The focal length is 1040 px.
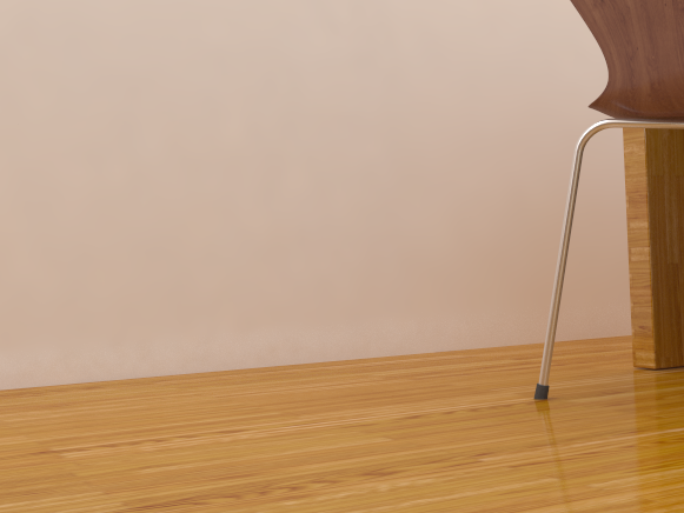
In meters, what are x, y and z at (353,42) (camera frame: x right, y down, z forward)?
(0.02, -0.43, 2.09)

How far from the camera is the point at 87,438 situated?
1.19 meters

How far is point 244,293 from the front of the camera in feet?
6.43

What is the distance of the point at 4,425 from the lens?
1322mm

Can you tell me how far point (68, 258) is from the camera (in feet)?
5.90

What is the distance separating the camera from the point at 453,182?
2.20 meters

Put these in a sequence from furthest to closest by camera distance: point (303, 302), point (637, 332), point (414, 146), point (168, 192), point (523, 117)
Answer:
point (523, 117) → point (414, 146) → point (303, 302) → point (168, 192) → point (637, 332)

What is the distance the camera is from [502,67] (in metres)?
2.27

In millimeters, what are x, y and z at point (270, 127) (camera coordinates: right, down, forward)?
(-137, -247, 1994)

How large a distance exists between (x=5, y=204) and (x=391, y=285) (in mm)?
775

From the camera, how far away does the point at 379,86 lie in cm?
212

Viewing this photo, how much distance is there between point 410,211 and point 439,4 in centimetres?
45

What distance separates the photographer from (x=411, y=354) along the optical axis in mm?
2131

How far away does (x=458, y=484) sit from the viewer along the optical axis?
88 centimetres

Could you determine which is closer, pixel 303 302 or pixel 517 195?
pixel 303 302

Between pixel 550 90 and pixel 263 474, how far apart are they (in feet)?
5.24

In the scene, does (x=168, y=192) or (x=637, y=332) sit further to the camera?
(x=168, y=192)

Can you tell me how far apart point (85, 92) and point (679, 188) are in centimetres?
102

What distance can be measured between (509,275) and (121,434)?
124 centimetres

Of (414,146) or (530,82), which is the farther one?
(530,82)

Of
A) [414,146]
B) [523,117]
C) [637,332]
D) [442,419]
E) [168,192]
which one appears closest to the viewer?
[442,419]

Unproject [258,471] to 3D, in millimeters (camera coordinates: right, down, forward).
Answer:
(-77, 197, 963)

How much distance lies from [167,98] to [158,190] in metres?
0.17
